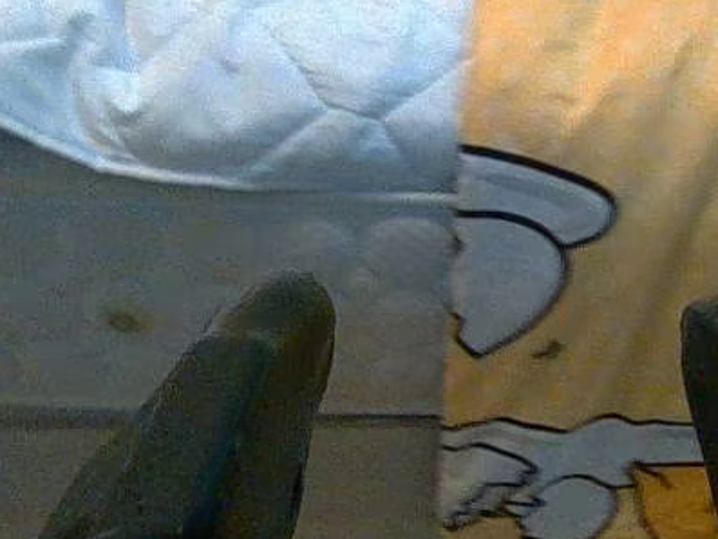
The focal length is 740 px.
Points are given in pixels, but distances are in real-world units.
Give an estimate of the distance between the spot at pixel [418, 239] and the spot at pixel [442, 467].
7.9 in
Which of these two is further from the camera: the spot at pixel [442, 467], the spot at pixel [552, 24]?
the spot at pixel [442, 467]
what depth is the spot at pixel [228, 107] at
18.5 in
Find the depth of the spot at pixel [250, 102].
18.4 in
Between the spot at pixel [552, 24] and the spot at pixel [228, 107], what's the distance?
8.3 in
Quick one: depth of the spot at pixel [313, 66]?
18.4 in
Estimate the distance between the camera and the spot at pixel [418, 239].
19.6 in
Give me the depth of the spot at pixel [170, 212].
19.9 in
